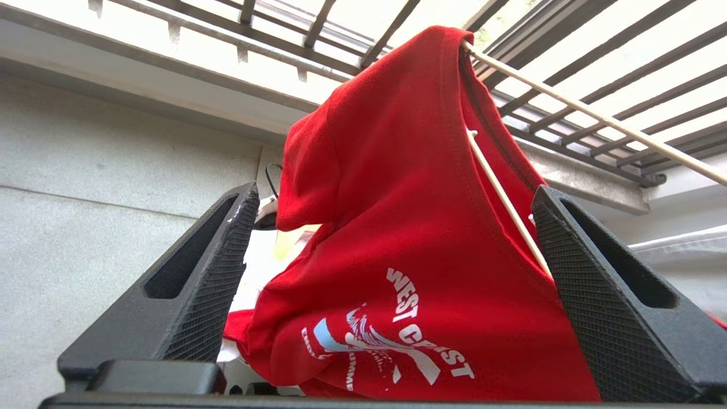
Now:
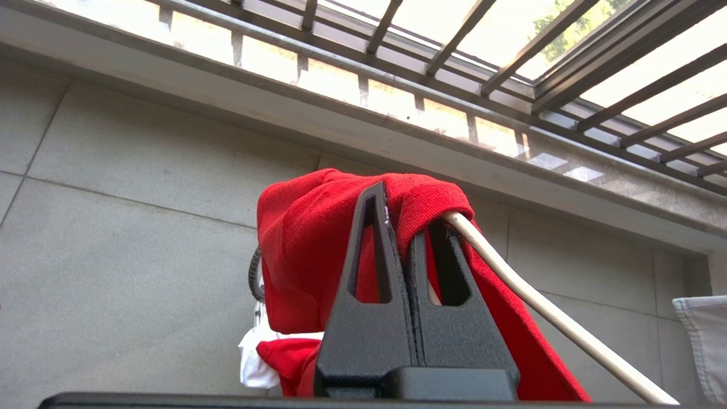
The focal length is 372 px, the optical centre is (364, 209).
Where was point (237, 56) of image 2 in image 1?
[175, 47]
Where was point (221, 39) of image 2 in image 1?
[158, 30]
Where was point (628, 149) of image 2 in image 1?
[536, 133]
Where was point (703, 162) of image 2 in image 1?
[593, 144]
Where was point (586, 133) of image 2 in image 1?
[501, 120]
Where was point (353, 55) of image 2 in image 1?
[291, 49]
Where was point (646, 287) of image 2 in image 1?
hidden
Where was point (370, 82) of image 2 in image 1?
[309, 74]
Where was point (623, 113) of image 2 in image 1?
[530, 102]
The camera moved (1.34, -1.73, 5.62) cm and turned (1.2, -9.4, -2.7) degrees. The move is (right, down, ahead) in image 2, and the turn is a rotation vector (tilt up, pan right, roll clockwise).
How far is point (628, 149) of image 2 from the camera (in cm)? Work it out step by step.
In image 1: (536, 133)
Lens distortion: small
With the camera's turn undone = (536, 133) rotated by (-1.2, 9.4, 2.7) degrees = (620, 145)
Disparity in x = 620 - 628 = -8 px, too small to triangulate
Depth: about 93.2 cm
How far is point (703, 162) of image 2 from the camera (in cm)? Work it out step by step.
In image 1: (593, 144)
Lens distortion: small
With the camera's turn undone = (593, 144) rotated by (-1.2, 9.4, 2.7) degrees = (690, 158)
Disparity in x = 690 - 703 = -13 px
Pixels from centre = 690 - 364 = 326 px
Depth = (focal length * move right - pixels from centre * move ahead) / disparity = (372 * 1.34 - 326 * 5.62) / (-13) = (498.48 - 1832.12) / (-13) = -1333.64 / (-13) = 102.6 cm
